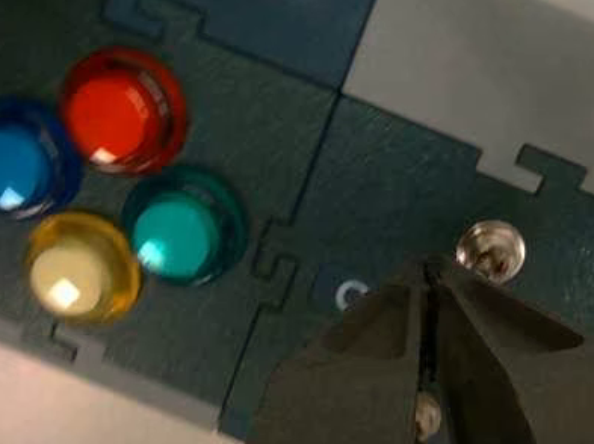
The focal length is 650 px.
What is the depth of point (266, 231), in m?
0.17
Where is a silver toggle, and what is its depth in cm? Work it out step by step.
Location: (490, 246)
Edge pixels: (463, 233), (522, 265)
Size in the image = sqrt((522 - 463)^2 + (265 - 233)^2) = 67 px
Actual size: about 1.7 cm
Depth = focal length * actual size / size in the image = 650 * 1.7 / 67 = 16.5 cm
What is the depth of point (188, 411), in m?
0.19
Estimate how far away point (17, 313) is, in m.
0.19
